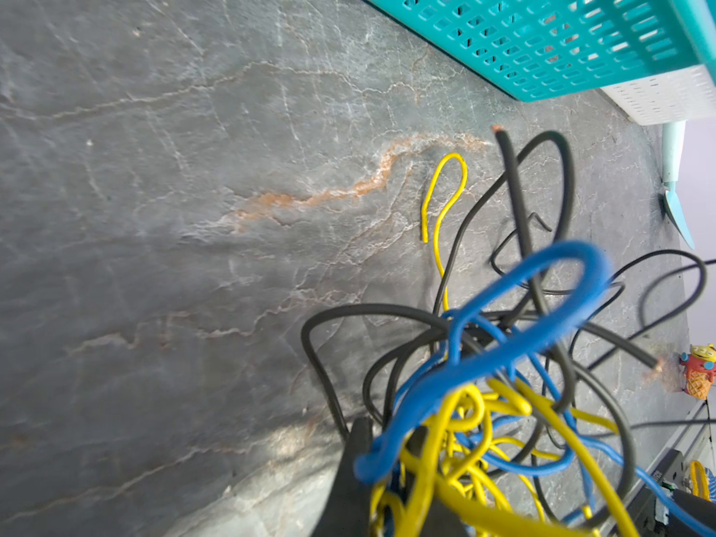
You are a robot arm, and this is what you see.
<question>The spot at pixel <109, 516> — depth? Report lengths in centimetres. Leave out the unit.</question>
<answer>9.7</answer>
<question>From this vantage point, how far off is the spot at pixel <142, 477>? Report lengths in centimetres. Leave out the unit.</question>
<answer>10.1</answer>
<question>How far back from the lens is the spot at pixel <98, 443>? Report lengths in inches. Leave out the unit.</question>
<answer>3.8</answer>
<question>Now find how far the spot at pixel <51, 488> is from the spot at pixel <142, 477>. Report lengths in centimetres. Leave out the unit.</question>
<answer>2.0</answer>
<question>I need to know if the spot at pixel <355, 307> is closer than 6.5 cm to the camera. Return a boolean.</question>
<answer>False</answer>
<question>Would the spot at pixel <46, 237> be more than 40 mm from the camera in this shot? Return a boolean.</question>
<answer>True</answer>
